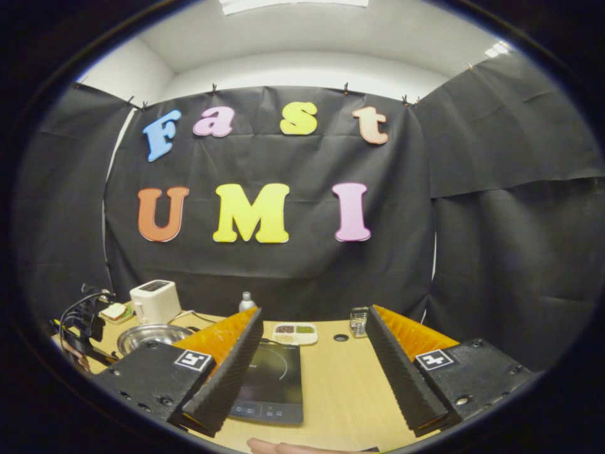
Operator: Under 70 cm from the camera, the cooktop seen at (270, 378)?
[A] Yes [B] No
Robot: A
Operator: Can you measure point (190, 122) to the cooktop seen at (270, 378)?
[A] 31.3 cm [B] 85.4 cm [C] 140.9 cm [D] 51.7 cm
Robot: C
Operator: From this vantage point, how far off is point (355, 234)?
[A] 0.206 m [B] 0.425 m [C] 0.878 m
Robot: C
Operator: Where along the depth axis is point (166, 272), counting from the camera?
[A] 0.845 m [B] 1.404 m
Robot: A
